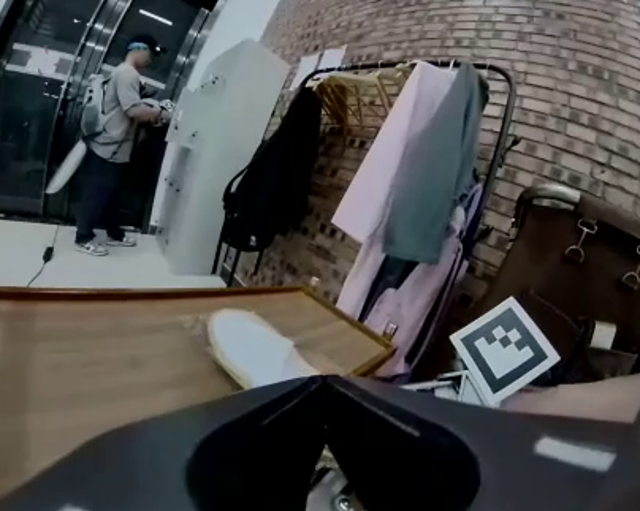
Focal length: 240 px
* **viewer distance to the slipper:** 30.9 centimetres
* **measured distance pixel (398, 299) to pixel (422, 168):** 32.5 centimetres
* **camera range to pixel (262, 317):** 43.0 centimetres
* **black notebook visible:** no
